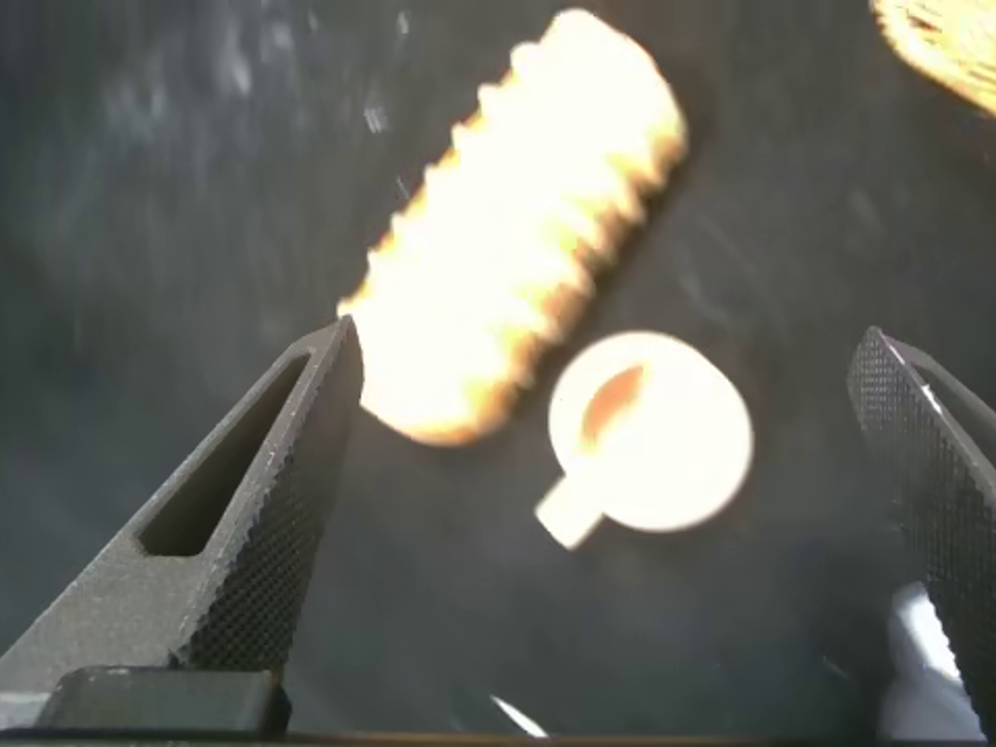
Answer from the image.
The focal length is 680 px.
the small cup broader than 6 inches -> No.
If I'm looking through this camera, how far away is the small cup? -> About 8.9 inches.
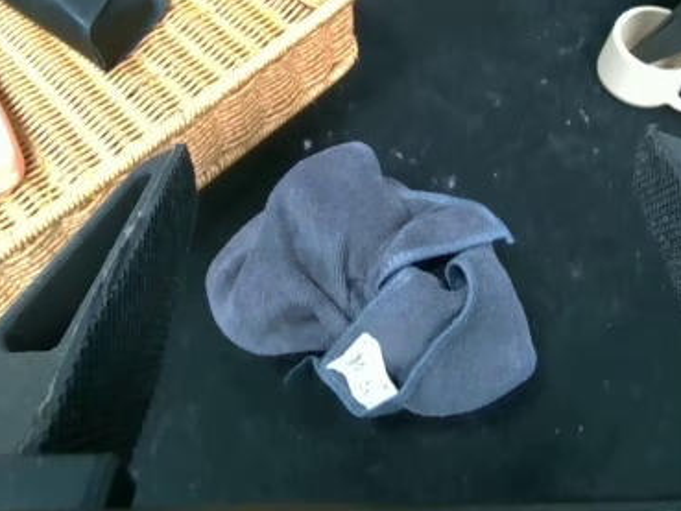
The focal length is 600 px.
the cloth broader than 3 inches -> Yes.
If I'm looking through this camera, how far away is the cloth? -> About 10.5 inches.
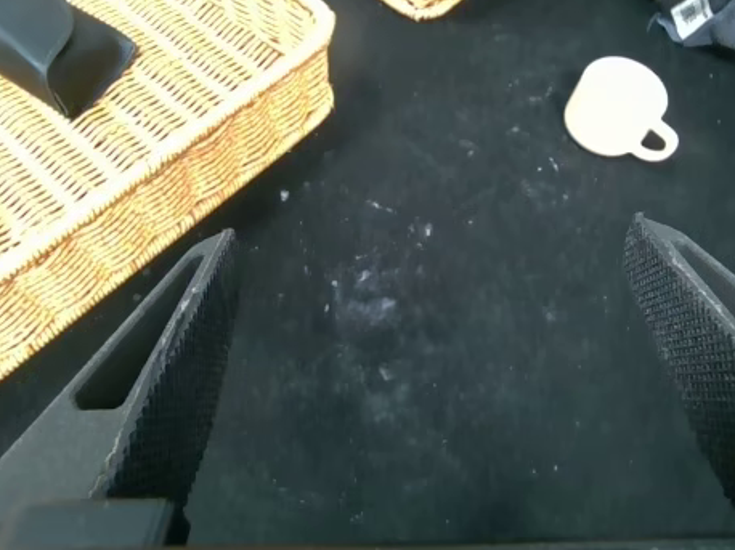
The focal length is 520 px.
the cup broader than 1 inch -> Yes.
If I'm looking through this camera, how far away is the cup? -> About 12.9 inches.
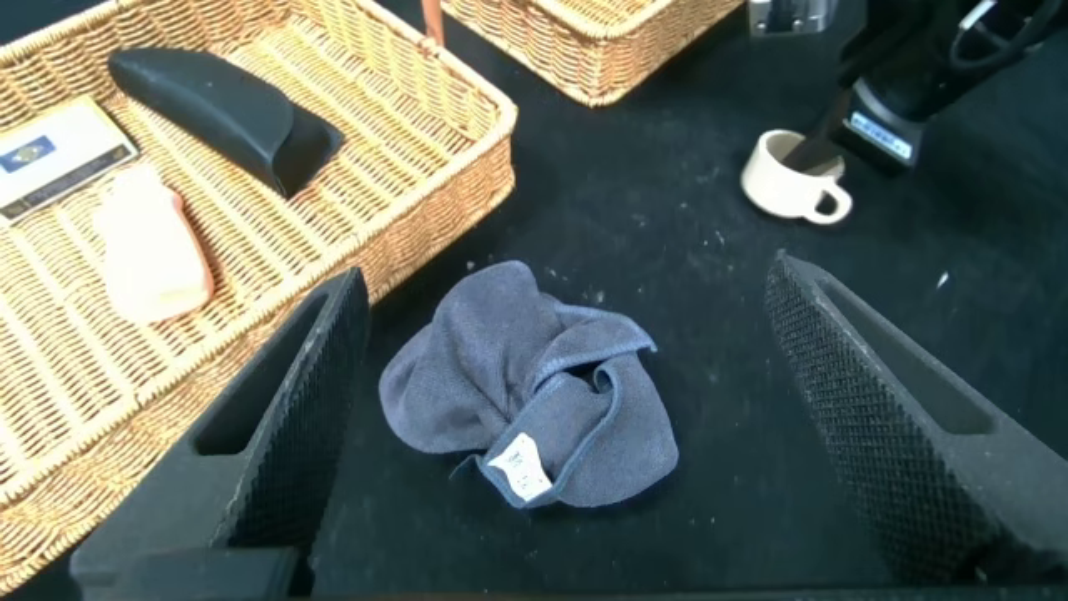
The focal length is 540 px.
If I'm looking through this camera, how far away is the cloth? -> About 10.5 inches.
